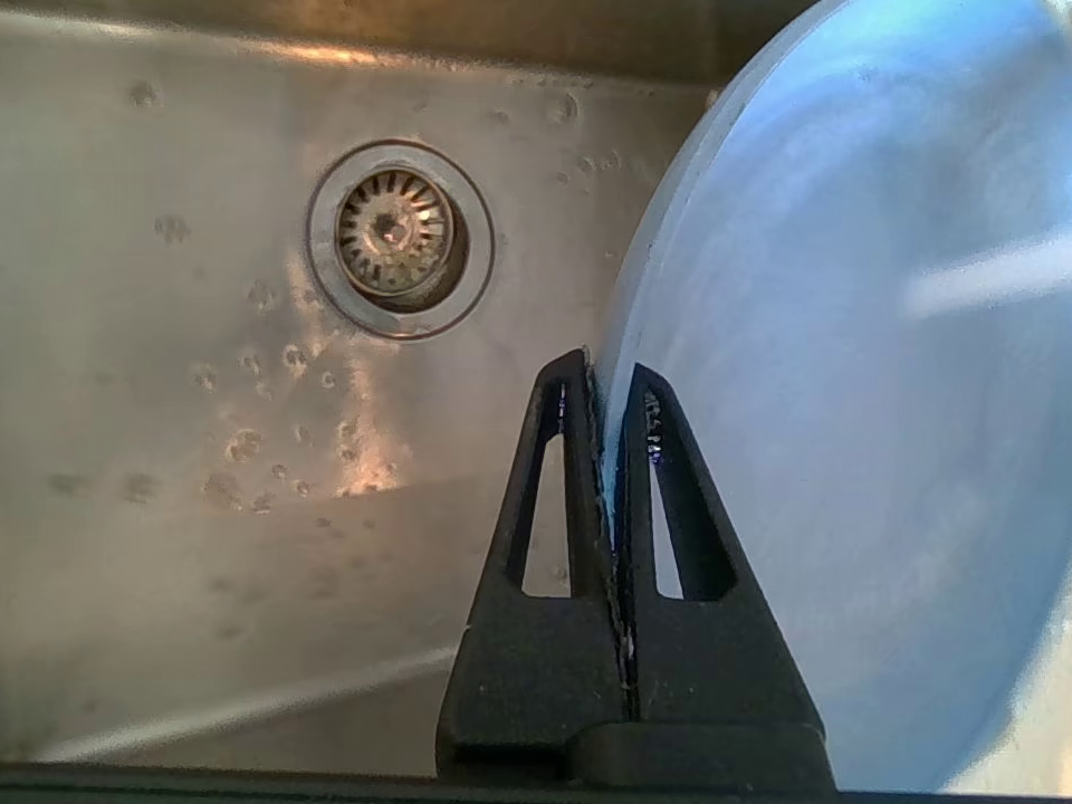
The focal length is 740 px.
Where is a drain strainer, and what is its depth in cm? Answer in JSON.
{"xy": [400, 225], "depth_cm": 45.8}
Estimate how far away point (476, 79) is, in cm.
47.7
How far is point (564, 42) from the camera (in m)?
0.463
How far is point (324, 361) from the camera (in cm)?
44.0
